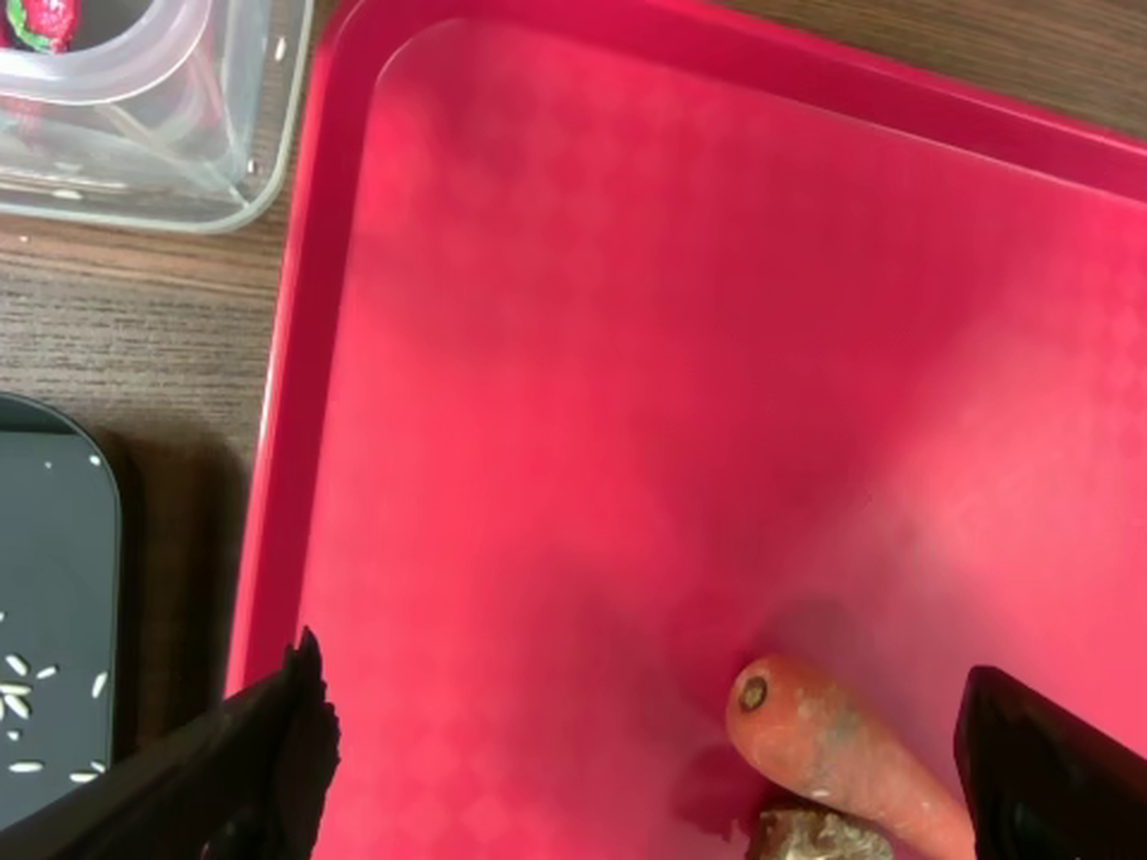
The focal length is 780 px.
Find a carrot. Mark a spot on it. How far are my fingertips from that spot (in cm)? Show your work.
Where the fingertips would meet: at (639, 707), depth ~ 9.5 cm
Carrot: at (813, 739), depth ~ 22.4 cm
Ahead = object depth - fingertip depth = 22.4 - 9.5 = 12.9 cm
Right of the fingertips ~ 4.9 cm
Down from the fingertips ~ 5.5 cm
Straight-line distance = sqrt(ahead**2 + right**2 + down**2) = sqrt(12.9**2 + 4.9**2 + 5.5**2) = 14.9 cm
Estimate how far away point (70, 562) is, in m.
0.197
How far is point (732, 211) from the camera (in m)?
0.249
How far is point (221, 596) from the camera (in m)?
0.209
